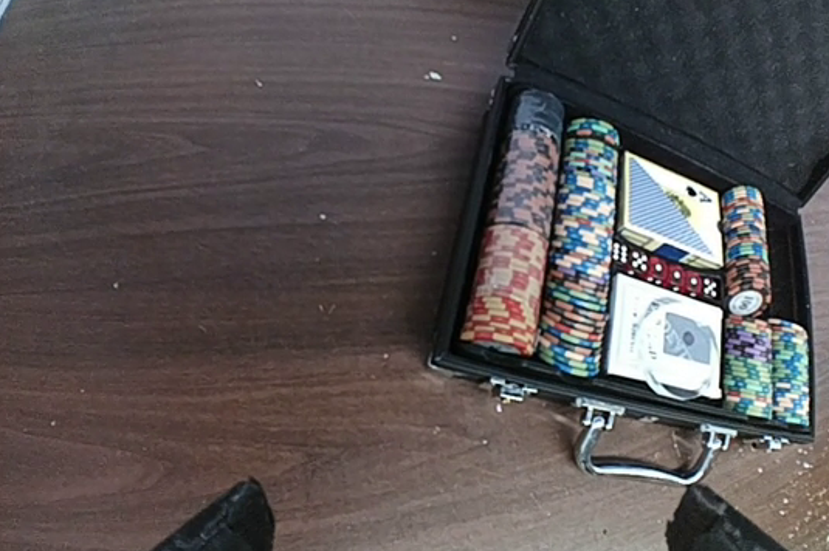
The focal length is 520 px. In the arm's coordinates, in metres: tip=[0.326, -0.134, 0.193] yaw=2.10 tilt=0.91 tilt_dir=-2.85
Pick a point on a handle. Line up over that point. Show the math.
Handle: pixel (595, 423)
Going straight down, the gripper lands at: (365, 494)
Gap right in the image ≈ 0.124 m
Gap up in the image ≈ 0.041 m
Image right, in the arm's axes = (cos(yaw), sin(yaw)) = (cos(2.10), sin(2.10)) = (-0.505, 0.863)
Image up, in the arm's axes = (-sin(yaw), cos(yaw)) = (-0.863, -0.505)
Move = gap right · image right + gap up · image up = 0.124 · (-0.505, 0.863) + 0.041 · (-0.863, -0.505) = (-0.098, 0.086) m
New position = tip + move = (0.326, -0.134) + (-0.098, 0.086) = (0.228, -0.048) m
Length of the move = √((-0.098)² + 0.086²) = 0.130 m
Already lined up (within 0.02 m)? 0.130 ≥ 0.02, so no
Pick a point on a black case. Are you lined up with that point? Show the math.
Black case: pixel (702, 17)
Going straight down, the gripper lands at: (365, 494)
Gap right in the image ≈ 0.185 m
Gap up in the image ≈ 0.293 m
Image right, in the arm's axes = (cos(yaw), sin(yaw)) = (cos(2.10), sin(2.10)) = (-0.505, 0.863)
Image up, in the arm's axes = (-sin(yaw), cos(yaw)) = (-0.863, -0.505)
Move = gap right · image right + gap up · image up = 0.185 · (-0.505, 0.863) + 0.293 · (-0.863, -0.505) = (-0.346, 0.012) m
New position = tip + move = (0.326, -0.134) + (-0.346, 0.012) = (-0.020, -0.122) m
Length of the move = √((-0.346)² + 0.012²) = 0.346 m
Lined up (within 0.02 m)? 0.346 ≥ 0.02, so no
